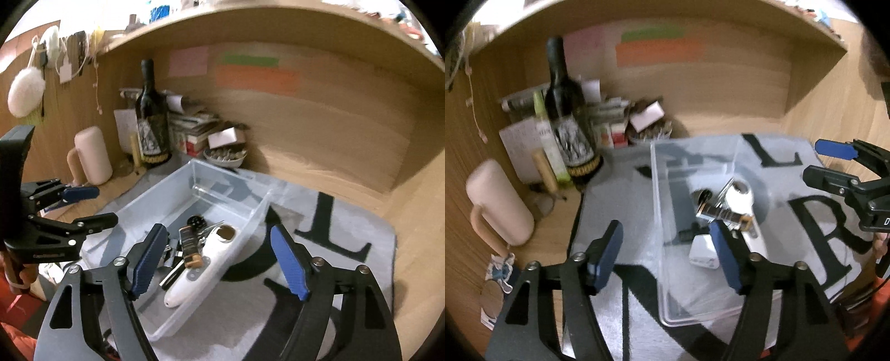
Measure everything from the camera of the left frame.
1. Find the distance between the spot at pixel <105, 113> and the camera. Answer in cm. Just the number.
39.1
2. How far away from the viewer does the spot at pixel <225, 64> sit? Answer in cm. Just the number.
36.3
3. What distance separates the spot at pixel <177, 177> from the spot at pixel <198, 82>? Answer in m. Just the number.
0.310
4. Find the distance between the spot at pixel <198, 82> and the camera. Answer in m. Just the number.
0.430
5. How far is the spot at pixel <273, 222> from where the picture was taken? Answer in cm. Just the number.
30.1
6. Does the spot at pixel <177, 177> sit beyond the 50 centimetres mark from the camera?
No
